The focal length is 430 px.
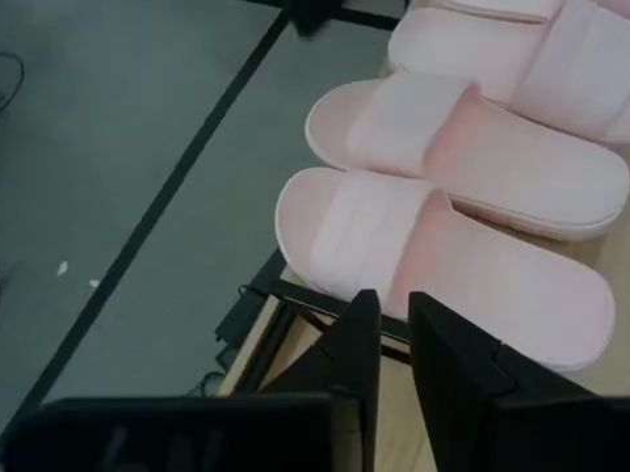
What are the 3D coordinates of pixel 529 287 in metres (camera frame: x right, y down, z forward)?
(0.142, 0.034, 0.269)

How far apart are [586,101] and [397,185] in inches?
6.15

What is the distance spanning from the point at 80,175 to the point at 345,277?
1.912 meters

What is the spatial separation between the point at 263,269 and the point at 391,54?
619mm

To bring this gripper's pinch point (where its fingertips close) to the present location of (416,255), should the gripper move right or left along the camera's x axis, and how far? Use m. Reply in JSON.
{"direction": "right", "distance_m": 0.050}

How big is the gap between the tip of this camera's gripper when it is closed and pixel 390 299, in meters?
0.169

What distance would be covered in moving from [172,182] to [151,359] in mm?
683

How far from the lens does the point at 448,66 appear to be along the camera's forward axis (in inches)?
13.80

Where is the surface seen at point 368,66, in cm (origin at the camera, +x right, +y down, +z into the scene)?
(21.8, -68.8, 170.9)

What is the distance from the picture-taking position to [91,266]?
1689 millimetres

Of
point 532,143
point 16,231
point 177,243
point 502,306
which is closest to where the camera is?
point 502,306

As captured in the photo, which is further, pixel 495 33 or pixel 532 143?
pixel 495 33

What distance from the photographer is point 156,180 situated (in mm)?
1771

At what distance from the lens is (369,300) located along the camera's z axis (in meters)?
0.097

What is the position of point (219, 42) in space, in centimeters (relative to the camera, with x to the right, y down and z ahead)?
(-43.1, -88.8, 199.5)

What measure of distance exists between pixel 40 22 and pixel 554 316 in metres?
2.922

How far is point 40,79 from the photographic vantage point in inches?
87.06

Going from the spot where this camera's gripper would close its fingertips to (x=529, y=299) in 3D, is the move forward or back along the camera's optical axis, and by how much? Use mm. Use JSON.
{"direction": "forward", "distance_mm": 158}

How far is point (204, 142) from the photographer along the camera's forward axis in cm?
178.4

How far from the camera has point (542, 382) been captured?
0.189 ft

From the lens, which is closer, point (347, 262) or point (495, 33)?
point (347, 262)

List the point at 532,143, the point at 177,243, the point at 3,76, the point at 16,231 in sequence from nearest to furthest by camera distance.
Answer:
the point at 532,143 → the point at 177,243 → the point at 16,231 → the point at 3,76

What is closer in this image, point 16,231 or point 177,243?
point 177,243

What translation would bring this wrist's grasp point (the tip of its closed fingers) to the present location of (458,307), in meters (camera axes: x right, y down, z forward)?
(0.076, 0.028, 0.170)

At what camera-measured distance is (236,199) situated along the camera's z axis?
1626 mm

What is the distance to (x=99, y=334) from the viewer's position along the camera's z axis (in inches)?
61.65

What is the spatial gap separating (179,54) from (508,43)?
1.988m
